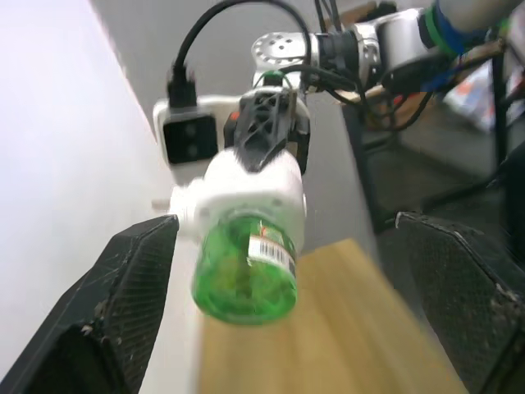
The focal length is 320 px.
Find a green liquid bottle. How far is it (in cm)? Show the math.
Location: (244, 285)
Opposite edges: (244, 216), (244, 323)
Size in the image = 323 − 216 = 107 px
Physical size ≈ 4.3 cm
Depth = focal length × physical size / size in the image = 320 × 4.3 / 107 = 12.9 cm
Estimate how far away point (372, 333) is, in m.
0.41
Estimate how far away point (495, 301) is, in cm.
6.2
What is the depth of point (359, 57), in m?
0.31
